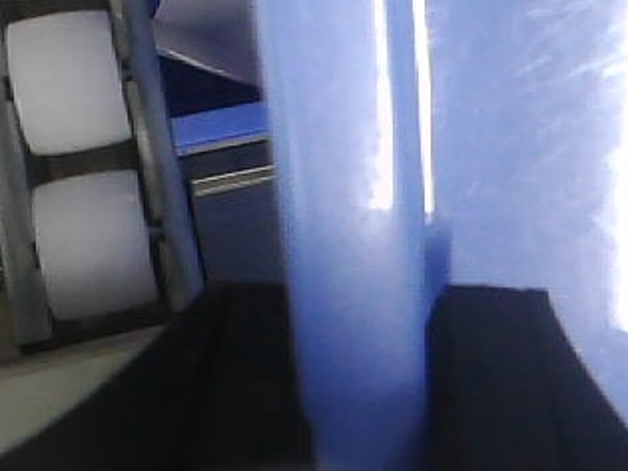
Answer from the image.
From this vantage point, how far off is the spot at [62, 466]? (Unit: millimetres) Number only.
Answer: 77
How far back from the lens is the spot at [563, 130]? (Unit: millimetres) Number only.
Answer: 148
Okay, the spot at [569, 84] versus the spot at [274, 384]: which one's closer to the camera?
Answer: spot at [274, 384]
